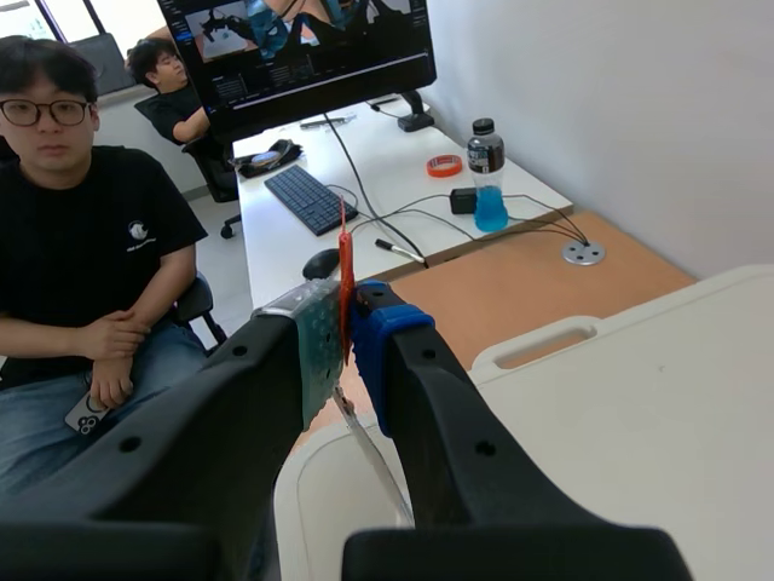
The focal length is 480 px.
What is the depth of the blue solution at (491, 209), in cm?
97.0
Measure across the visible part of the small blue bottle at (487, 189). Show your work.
True size ≈ 22.6 cm
Edges: (485, 119), (489, 231)
Size in pixels = √((489 - 485)² + (231 - 119)²) = 112 px
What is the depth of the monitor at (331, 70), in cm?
120.4
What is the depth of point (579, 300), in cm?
78.1
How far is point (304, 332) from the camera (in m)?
0.107
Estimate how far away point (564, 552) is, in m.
0.042
